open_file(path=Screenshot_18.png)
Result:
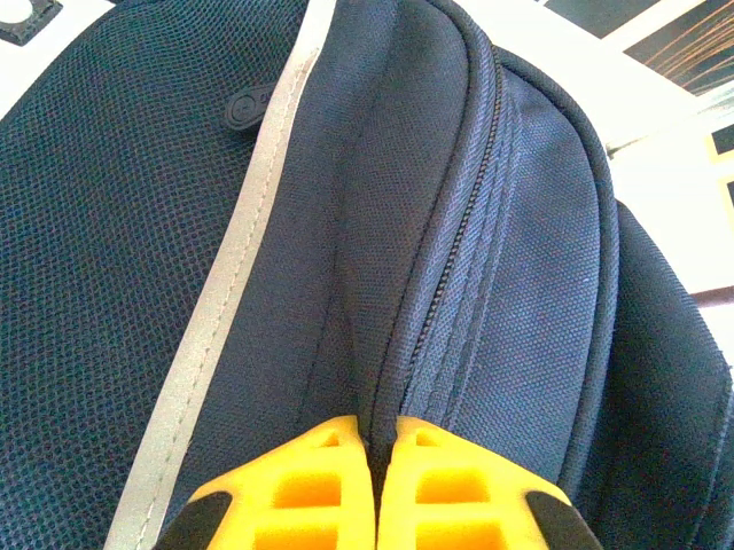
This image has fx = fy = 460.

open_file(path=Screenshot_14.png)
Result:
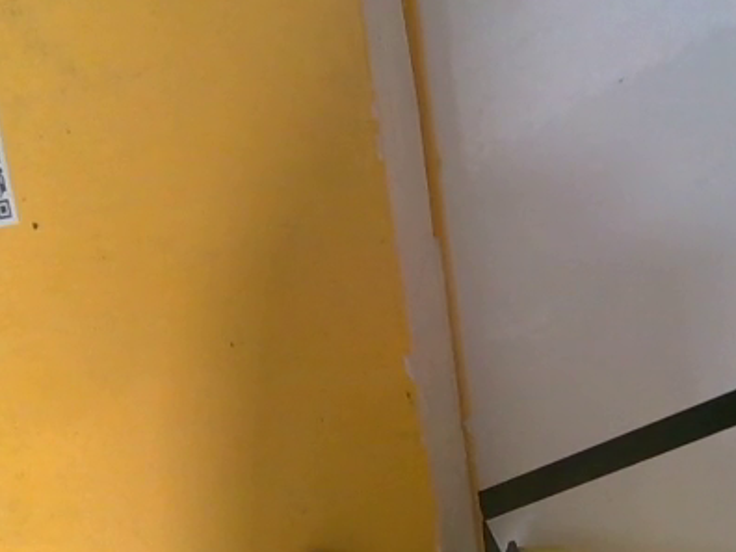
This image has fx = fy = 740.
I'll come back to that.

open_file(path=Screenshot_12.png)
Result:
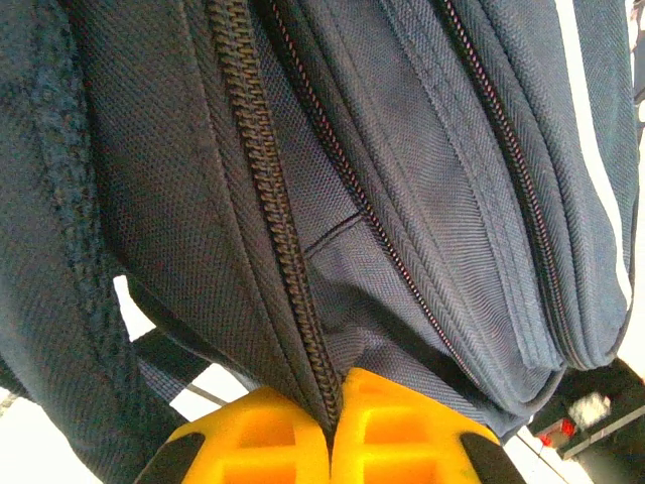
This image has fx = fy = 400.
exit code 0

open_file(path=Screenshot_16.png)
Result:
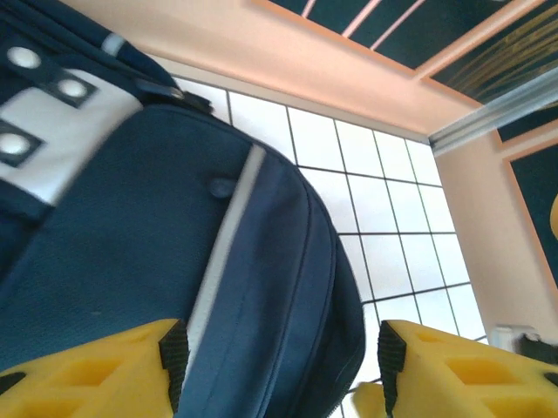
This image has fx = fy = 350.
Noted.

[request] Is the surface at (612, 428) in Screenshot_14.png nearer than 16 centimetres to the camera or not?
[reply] Yes.
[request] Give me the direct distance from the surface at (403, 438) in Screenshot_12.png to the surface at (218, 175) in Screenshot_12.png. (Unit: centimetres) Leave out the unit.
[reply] 5.5
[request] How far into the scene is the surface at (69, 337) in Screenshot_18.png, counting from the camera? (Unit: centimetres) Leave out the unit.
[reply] 11.6
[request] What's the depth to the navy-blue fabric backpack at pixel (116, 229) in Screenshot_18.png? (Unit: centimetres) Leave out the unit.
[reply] 12.4
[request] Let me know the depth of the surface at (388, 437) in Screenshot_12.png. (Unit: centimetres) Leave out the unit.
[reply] 7.0
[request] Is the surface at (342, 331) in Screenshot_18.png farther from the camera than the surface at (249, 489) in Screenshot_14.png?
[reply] Yes.
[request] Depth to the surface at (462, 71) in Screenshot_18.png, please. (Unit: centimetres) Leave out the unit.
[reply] 10.9
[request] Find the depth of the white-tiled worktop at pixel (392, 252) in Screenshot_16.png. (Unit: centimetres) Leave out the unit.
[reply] 55.7
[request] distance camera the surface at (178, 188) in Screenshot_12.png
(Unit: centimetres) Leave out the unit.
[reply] 6.8
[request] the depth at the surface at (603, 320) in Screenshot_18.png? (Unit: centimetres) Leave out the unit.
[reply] 13.1
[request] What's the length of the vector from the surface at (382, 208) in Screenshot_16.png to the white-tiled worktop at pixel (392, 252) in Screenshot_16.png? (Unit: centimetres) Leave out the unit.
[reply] 7.5
